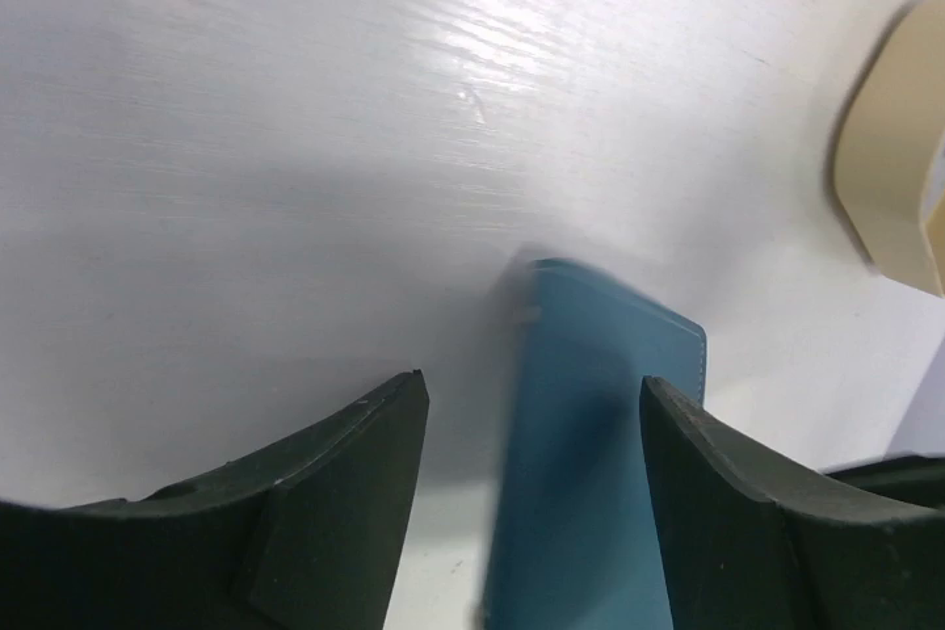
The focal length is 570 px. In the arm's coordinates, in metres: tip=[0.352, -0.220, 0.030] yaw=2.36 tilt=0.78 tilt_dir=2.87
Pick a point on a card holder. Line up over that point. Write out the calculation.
Card holder: at (584, 446)
Spot straight below the gripper: (534, 384)
Error right in the image ≈ 0.008 m
Error up in the image ≈ -0.018 m
Image right, in the arm's axes = (cos(yaw), sin(yaw)) = (cos(2.36), sin(2.36)) = (-0.710, 0.704)
Image up, in the arm's axes = (-sin(yaw), cos(yaw)) = (-0.704, -0.710)
Move = error right * image right + error up * image up = 0.008 * (-0.710, 0.704) + (-0.018) * (-0.704, -0.710) = (0.007, 0.018) m
Goal = tip + move = (0.352, -0.220) + (0.007, 0.018) = (0.359, -0.202) m
Distance to move = sqrt(0.007^2 + 0.018^2) = 0.019 m
Lined up before the move (within 0.02 m)? 0.019 < 0.02, so yes
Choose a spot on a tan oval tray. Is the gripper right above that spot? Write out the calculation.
Tan oval tray: at (936, 145)
Spot straight below the gripper: (534, 384)
Error right in the image ≈ 0.188 m
Error up in the image ≈ 0.036 m
Image right, in the arm's axes = (cos(yaw), sin(yaw)) = (cos(2.36), sin(2.36)) = (-0.710, 0.704)
Image up, in the arm's axes = (-sin(yaw), cos(yaw)) = (-0.704, -0.710)
Move = error right * image right + error up * image up = 0.188 * (-0.710, 0.704) + 0.036 * (-0.704, -0.710) = (-0.159, 0.107) m
Goal = tip + move = (0.352, -0.220) + (-0.159, 0.107) = (0.193, -0.113) m
Distance to move = sqrt((-0.159)^2 + 0.107^2) = 0.192 m
Lined up (within 0.02 m)? 0.192 >= 0.02, so no
